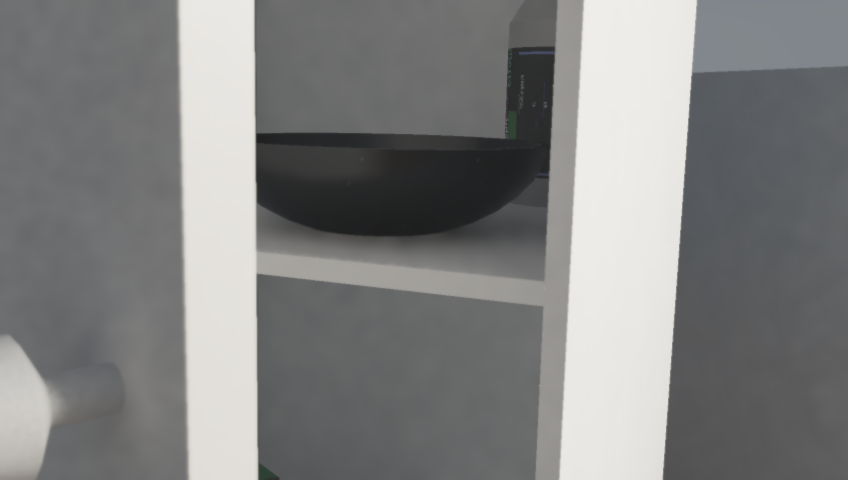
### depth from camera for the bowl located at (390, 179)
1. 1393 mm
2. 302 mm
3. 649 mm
2

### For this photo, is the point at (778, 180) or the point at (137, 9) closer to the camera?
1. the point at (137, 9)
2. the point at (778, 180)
1

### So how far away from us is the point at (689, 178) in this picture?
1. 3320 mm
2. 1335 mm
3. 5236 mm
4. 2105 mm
2

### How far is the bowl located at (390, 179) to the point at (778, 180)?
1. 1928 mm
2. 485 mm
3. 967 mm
3

